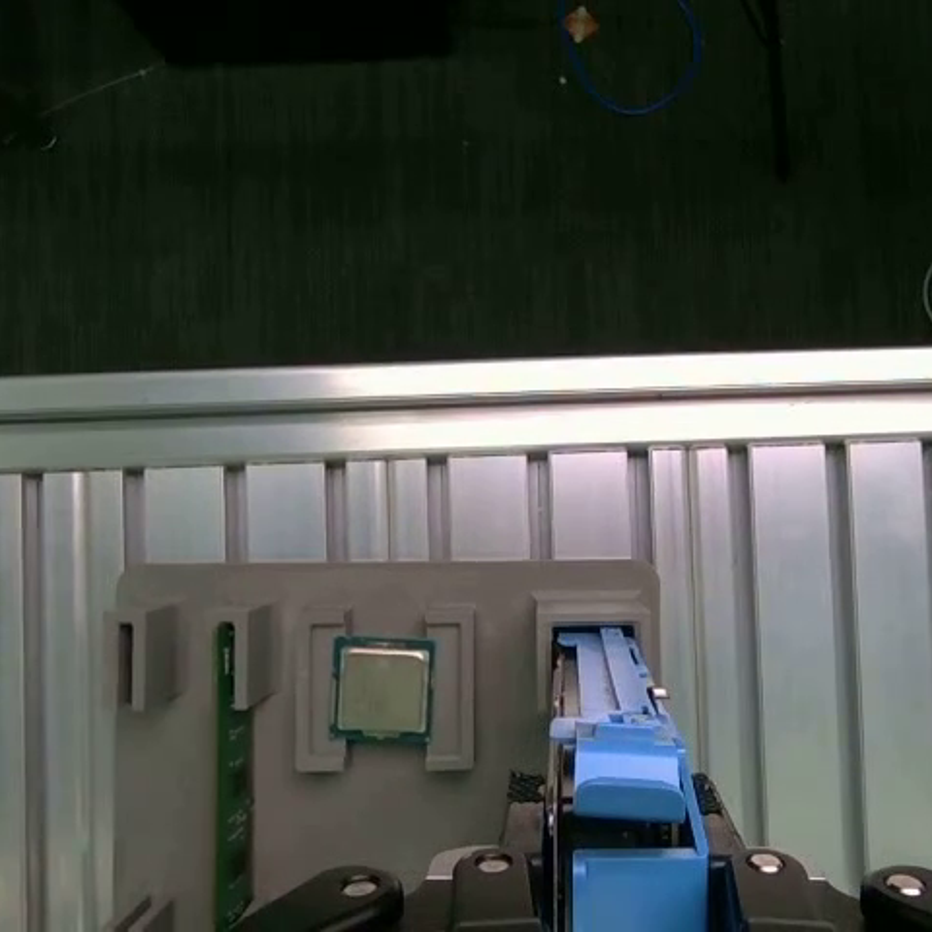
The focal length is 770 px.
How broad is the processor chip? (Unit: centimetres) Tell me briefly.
Looks like 3.5 cm.
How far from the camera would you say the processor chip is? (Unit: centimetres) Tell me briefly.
Looks like 27.7 cm.
